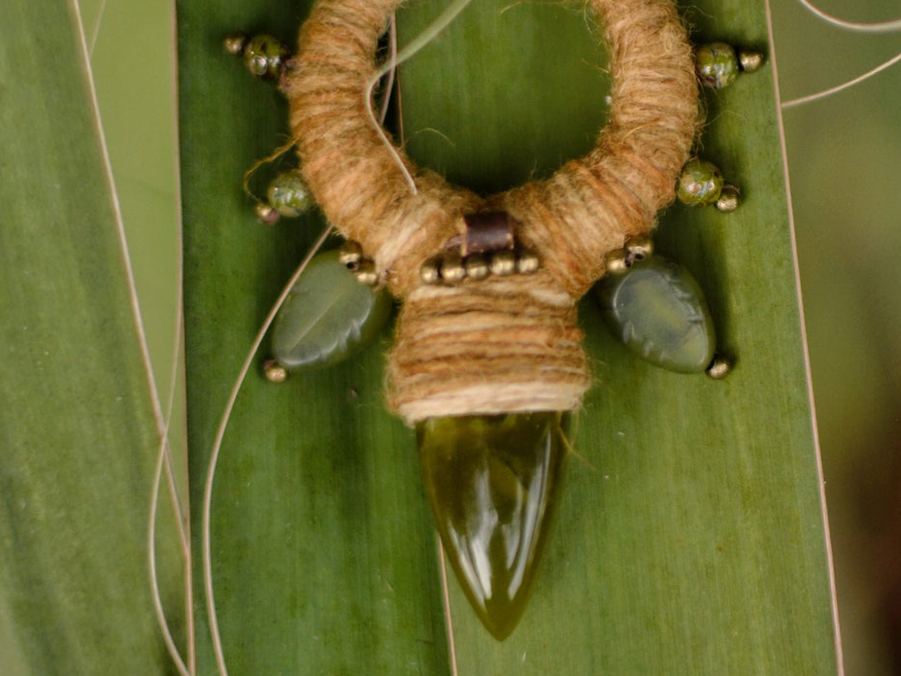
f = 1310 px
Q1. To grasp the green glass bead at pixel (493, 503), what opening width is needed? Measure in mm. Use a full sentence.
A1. Measured across, the green glass bead at pixel (493, 503) comes to 11mm.

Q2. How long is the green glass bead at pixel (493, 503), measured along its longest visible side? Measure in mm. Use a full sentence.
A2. Tip to tip, the green glass bead at pixel (493, 503) measures about 19mm.

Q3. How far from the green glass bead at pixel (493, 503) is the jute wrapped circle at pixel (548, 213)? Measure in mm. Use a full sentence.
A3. The straight-line distance between the jute wrapped circle at pixel (548, 213) and the green glass bead at pixel (493, 503) is 26mm.

